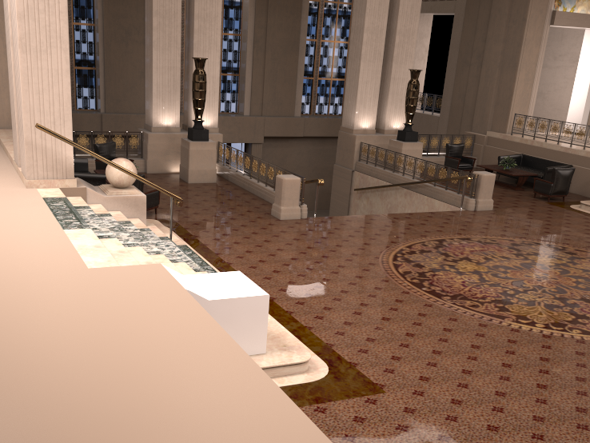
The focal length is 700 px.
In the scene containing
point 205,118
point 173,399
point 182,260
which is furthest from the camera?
point 205,118

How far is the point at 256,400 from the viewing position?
15.3ft

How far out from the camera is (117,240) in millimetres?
8724

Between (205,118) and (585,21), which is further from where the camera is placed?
(585,21)

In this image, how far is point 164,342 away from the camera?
18.0 ft

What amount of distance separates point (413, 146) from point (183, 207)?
25.0 feet

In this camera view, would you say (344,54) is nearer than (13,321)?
No

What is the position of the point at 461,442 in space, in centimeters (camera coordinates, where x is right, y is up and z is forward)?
(150, -198, 618)

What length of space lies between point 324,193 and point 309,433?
2447 centimetres

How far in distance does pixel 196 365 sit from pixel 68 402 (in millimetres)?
1016

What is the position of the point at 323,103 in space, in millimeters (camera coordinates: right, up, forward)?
(1078, 4481, 28046)

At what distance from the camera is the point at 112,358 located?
5124mm

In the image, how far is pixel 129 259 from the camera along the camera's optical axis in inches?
315

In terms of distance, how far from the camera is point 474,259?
40.0 feet

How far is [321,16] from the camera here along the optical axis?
2712cm

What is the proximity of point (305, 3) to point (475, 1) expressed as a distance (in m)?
6.08

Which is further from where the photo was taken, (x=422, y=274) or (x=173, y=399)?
(x=422, y=274)

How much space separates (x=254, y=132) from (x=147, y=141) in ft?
28.6

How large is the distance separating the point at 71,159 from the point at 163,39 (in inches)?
293

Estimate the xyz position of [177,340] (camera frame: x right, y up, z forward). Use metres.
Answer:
(-0.94, -0.95, 5.55)

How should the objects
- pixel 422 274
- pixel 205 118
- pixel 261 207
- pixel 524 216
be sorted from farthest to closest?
pixel 205 118, pixel 524 216, pixel 261 207, pixel 422 274

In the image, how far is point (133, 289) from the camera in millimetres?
6615

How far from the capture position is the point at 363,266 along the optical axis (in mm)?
11261
